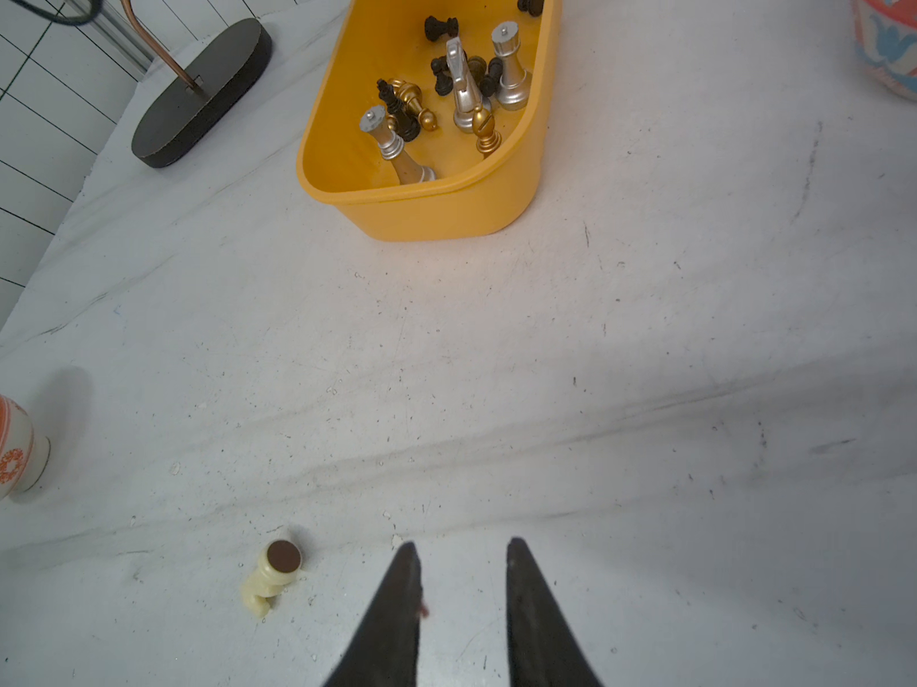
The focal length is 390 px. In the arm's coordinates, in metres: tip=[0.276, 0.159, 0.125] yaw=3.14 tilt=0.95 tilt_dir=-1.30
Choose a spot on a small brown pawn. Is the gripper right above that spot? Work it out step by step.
Small brown pawn: pixel (484, 125)
Where the gripper would land: (540, 551)
Error right in the picture ≈ -0.005 m
Error up in the picture ≈ 0.211 m
Picture right, in the arm's axes = (cos(yaw), sin(yaw)) = (cos(3.14), sin(3.14)) = (-1.000, 0.002)
Picture up, in the arm's axes = (-sin(yaw), cos(yaw)) = (-0.002, -1.000)
Move = error right × picture right + error up × picture up = -0.005 × (-1.000, 0.002) + 0.211 × (-0.002, -1.000) = (0.005, -0.211) m
Target = tip + move = (0.276, 0.159) + (0.005, -0.211) = (0.281, -0.052) m
Length of the move = √(0.005² + (-0.211)²) = 0.211 m
Lined up (within 0.02 m)? 0.211 ≥ 0.02, so no
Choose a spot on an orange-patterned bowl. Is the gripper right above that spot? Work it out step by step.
Orange-patterned bowl: pixel (7, 454)
Where the gripper would land: (540, 551)
Error right in the picture ≈ -0.428 m
Error up in the picture ≈ 0.060 m
Picture right, in the arm's axes = (cos(yaw), sin(yaw)) = (cos(3.14), sin(3.14)) = (-1.000, 0.002)
Picture up, in the arm's axes = (-sin(yaw), cos(yaw)) = (-0.002, -1.000)
Move = error right × picture right + error up × picture up = -0.428 × (-1.000, 0.002) + 0.060 × (-0.002, -1.000) = (0.428, -0.061) m
Target = tip + move = (0.276, 0.159) + (0.428, -0.061) = (0.704, 0.098) m
Length of the move = √(0.428² + (-0.061)²) = 0.432 m
Lined up (within 0.02 m)? 0.432 ≥ 0.02, so no
